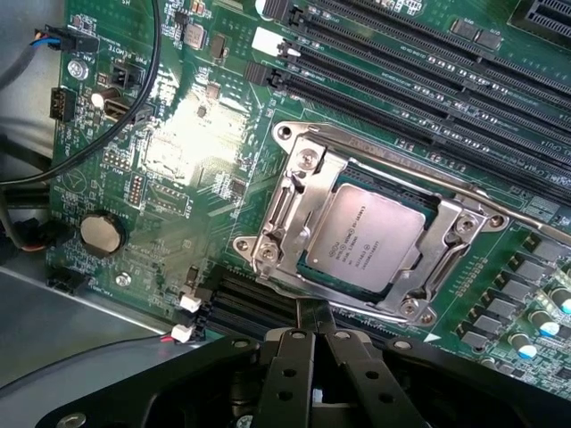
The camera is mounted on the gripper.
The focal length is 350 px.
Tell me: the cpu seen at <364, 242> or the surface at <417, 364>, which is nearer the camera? The surface at <417, 364>
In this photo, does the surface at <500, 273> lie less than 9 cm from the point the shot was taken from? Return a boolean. False
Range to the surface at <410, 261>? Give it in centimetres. 15 cm
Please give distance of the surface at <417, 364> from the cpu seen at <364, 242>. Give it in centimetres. 6 cm
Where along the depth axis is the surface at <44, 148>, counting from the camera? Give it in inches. 7 in
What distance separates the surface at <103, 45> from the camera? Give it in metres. 0.14 m
